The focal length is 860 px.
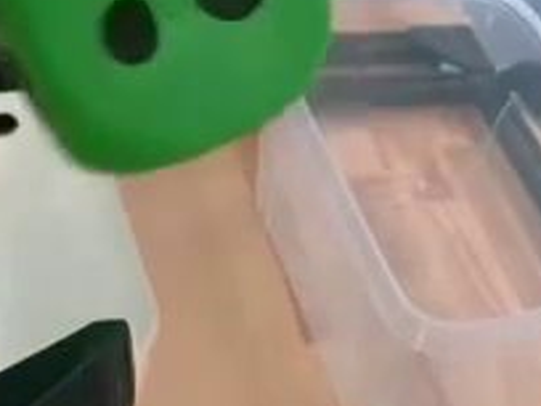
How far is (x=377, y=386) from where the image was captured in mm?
419

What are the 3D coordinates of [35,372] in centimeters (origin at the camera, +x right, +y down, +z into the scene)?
(-2.4, 1.7, 9.1)

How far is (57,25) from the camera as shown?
0.204m

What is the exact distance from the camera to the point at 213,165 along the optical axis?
61.6 cm

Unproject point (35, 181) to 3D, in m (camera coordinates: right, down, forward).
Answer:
(-0.142, -0.013, 0.549)

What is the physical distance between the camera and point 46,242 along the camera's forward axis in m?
0.544

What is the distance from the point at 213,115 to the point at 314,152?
0.652ft

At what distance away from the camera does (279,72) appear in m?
0.230

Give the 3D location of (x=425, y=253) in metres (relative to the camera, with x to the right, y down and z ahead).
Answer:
(0.107, 0.034, 0.583)

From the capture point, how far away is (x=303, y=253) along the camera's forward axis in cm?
50.5

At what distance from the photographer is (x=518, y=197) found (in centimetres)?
63.3

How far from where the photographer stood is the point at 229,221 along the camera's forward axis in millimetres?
582

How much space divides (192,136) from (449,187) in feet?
1.408

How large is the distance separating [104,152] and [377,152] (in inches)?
17.49

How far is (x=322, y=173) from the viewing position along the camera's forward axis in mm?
416

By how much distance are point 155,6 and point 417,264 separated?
0.397m

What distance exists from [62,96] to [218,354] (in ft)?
1.044
